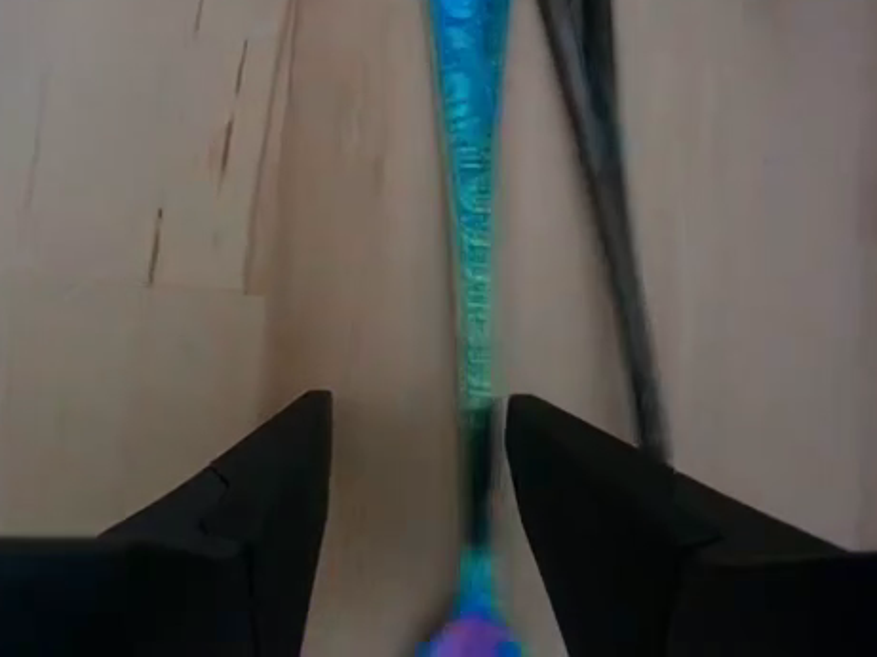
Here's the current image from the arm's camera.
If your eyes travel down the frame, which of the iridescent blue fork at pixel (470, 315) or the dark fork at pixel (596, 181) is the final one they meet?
the iridescent blue fork
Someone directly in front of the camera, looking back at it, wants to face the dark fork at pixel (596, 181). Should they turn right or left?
left
